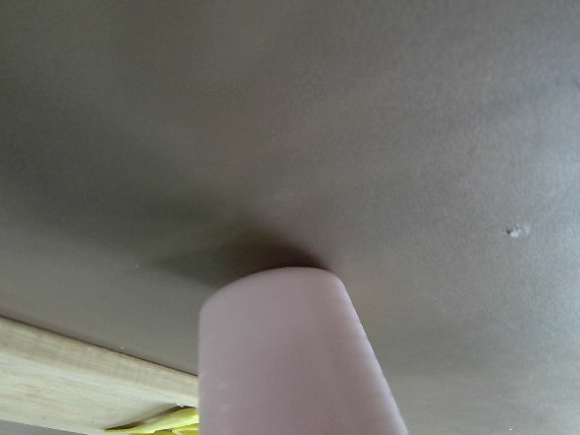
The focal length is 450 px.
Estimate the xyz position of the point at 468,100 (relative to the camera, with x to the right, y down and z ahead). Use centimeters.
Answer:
(4.1, -2.7, 10.4)

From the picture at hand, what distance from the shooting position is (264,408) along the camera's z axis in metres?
0.124

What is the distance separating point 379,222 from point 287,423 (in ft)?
0.221

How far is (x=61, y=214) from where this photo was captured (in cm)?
15.3

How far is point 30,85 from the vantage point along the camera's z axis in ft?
0.352

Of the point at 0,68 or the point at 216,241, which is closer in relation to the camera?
the point at 0,68

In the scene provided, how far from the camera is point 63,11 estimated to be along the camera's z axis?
9.1cm

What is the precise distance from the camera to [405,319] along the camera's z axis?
0.216 m

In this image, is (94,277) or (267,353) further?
(94,277)

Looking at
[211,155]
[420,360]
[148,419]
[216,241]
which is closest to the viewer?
[211,155]

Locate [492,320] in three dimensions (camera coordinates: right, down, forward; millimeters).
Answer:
(96, 49, 213)

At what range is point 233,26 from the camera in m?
0.092

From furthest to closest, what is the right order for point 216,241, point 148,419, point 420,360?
1. point 148,419
2. point 420,360
3. point 216,241

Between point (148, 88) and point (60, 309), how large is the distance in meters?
0.163

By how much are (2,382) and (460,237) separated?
0.298 meters

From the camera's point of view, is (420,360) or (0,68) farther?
(420,360)

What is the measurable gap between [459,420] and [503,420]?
0.039m

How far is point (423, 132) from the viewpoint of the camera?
0.114 m

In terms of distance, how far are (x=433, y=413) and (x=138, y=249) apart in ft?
1.090

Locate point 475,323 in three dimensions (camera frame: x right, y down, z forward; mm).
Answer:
(90, 51, 217)

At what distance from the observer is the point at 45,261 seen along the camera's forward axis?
0.600 ft

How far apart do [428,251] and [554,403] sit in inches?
10.85

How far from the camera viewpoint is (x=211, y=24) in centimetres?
9.2
